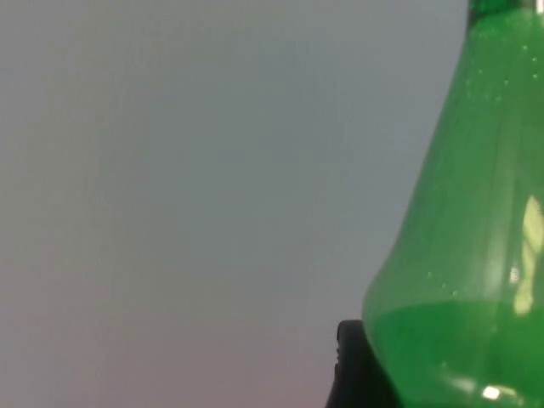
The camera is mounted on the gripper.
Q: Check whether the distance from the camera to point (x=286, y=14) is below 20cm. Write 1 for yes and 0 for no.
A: 0
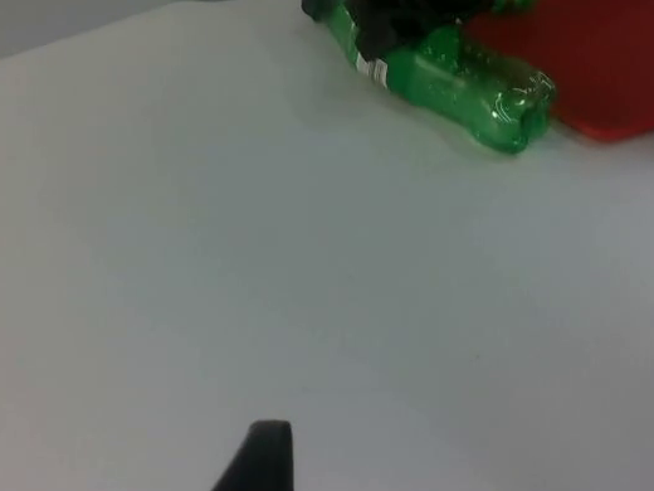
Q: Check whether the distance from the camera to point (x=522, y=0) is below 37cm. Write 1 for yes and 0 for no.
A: 0
